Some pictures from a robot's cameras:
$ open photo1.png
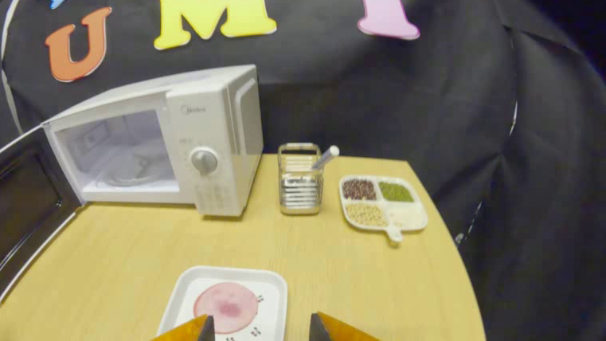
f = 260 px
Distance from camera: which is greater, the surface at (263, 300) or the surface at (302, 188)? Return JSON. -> {"value": "surface at (302, 188)"}
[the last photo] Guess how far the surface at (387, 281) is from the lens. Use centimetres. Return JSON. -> {"value_cm": 30.7}
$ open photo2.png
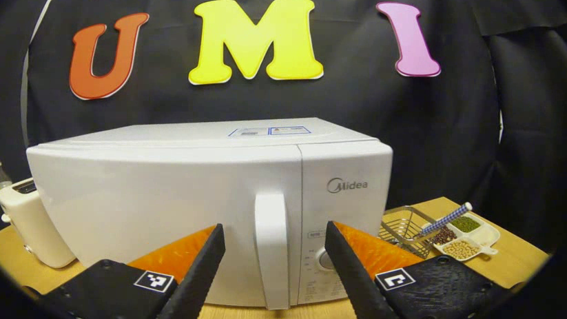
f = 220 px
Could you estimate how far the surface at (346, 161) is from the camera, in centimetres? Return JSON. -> {"value_cm": 15.1}
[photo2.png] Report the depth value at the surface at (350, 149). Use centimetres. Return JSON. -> {"value_cm": 15.3}
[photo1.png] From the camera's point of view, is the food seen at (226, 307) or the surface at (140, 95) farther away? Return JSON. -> {"value": "surface at (140, 95)"}
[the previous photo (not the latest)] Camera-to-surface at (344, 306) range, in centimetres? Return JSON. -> {"value_cm": 27.0}
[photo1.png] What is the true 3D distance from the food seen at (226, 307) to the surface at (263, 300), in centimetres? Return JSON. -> {"value_cm": 4.8}
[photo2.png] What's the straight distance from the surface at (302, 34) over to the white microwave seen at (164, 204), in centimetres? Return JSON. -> {"value_cm": 54.7}
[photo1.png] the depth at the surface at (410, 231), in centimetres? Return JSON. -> {"value_cm": 40.1}
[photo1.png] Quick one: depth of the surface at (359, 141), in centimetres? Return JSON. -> {"value_cm": 74.4}
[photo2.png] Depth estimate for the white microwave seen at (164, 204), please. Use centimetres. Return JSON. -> {"value_cm": 15.4}
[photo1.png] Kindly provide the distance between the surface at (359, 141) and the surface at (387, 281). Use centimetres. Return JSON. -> {"value_cm": 51.3}
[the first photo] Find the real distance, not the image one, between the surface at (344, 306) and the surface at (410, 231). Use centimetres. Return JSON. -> {"value_cm": 20.0}
